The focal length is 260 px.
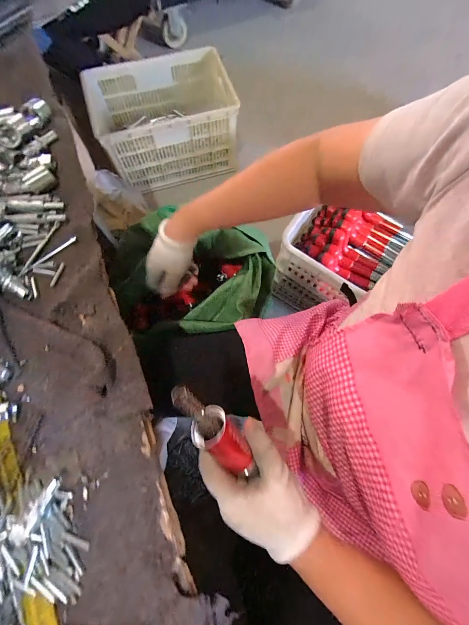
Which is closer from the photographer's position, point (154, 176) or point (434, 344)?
point (434, 344)

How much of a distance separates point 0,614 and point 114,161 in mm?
1068

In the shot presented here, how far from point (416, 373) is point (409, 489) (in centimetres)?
8.4

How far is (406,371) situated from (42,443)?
1.141 feet

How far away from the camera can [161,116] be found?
1.116m

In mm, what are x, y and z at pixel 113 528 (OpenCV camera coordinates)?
(-117, 210, 257)

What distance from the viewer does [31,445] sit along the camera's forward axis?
27.4 cm

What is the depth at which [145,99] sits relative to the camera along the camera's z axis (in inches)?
41.85

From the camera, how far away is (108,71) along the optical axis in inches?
37.52

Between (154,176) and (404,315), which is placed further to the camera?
(154,176)

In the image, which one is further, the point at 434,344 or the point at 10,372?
the point at 10,372

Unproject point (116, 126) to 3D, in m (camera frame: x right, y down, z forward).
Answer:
(-0.499, -0.785, 1.114)

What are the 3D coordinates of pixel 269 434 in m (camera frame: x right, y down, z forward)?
(0.060, 0.205, 0.444)

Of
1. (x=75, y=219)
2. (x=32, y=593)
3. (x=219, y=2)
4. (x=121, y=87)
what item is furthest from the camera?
(x=219, y=2)

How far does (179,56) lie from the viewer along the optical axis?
37.36 inches

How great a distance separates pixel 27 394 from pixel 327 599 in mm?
345

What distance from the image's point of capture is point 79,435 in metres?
0.277

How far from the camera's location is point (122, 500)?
26.1 centimetres

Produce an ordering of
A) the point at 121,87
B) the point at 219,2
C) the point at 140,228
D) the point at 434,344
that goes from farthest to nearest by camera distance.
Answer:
the point at 219,2, the point at 121,87, the point at 140,228, the point at 434,344

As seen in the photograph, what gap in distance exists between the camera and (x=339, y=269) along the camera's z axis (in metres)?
0.771

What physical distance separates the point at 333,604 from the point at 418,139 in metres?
0.386

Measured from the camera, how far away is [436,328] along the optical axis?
0.572ft

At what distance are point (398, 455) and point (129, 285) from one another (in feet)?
1.852
